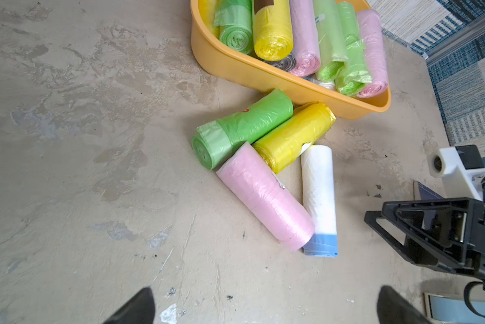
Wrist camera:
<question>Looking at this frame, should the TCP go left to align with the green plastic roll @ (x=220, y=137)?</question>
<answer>yep</answer>
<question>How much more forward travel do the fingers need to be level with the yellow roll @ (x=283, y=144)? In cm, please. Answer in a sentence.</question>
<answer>For the fingertips to be even with the yellow roll @ (x=283, y=144), the arm must advance 21.2 cm.</answer>
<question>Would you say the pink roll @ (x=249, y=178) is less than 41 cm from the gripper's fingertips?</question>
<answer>yep</answer>
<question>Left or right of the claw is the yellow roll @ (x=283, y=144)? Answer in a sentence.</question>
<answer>Relative to the gripper, the yellow roll @ (x=283, y=144) is on the right.</answer>
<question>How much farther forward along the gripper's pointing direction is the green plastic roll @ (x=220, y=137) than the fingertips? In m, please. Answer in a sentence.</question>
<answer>The fingertips would draw level with the green plastic roll @ (x=220, y=137) after a forward move of 0.182 m.</answer>
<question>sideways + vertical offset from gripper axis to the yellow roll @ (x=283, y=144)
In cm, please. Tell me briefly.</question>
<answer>You'd move 2.1 cm to the right and 2.1 cm down.</answer>
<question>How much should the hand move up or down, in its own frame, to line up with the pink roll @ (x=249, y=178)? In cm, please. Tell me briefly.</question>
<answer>Go 3.9 cm down.</answer>
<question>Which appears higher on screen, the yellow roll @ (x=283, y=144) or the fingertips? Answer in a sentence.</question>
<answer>The yellow roll @ (x=283, y=144) is higher in the image.</answer>
